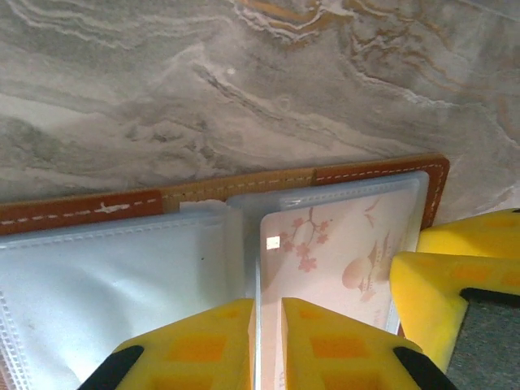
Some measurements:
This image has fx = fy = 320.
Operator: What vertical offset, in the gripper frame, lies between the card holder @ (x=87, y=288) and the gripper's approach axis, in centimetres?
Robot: 1.7 cm up.
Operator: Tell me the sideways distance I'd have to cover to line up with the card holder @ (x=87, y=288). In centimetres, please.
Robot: 4.5 cm to the left or so.
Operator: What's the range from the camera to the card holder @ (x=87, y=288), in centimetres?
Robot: The depth is 7.9 cm.
